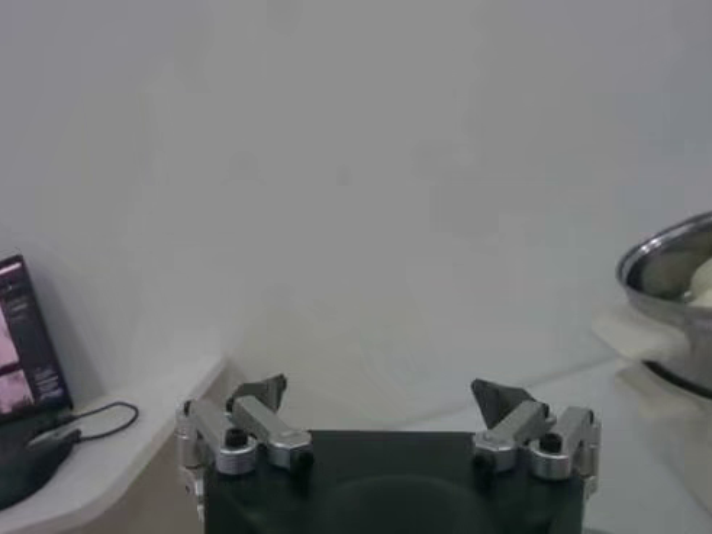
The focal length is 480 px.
depth reading for the spot at (22, 499): 0.478 m
which farther the spot at (344, 305) or the spot at (704, 463): the spot at (344, 305)
nearer item, the spot at (58, 469) vs the spot at (137, 93): the spot at (58, 469)
the spot at (221, 57) depth (from camera): 0.660 m
depth of the spot at (615, 164): 0.648 m
the spot at (704, 463) distance from the spot at (22, 499): 0.634 m
